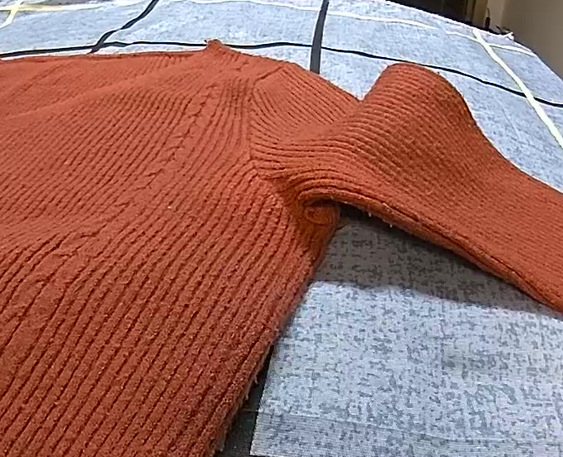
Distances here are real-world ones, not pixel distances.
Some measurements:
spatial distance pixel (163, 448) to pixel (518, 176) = 0.189 m
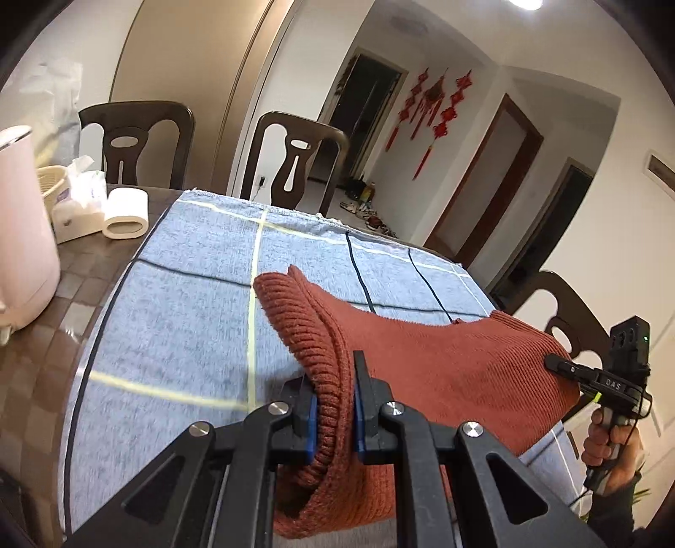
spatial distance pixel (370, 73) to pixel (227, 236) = 3.520 m
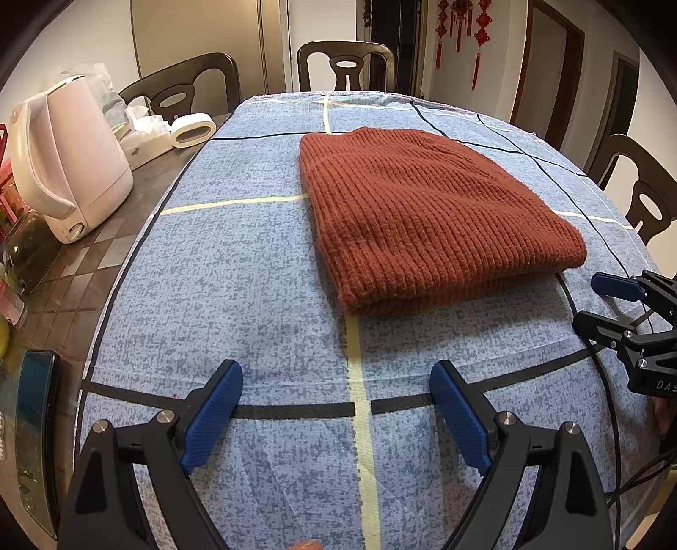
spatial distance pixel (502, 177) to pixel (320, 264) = 0.163 m
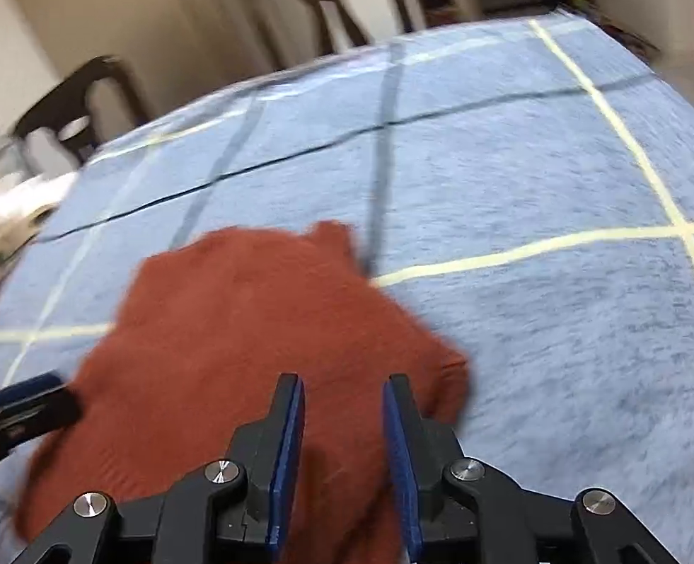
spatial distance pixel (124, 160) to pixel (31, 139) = 0.582 m
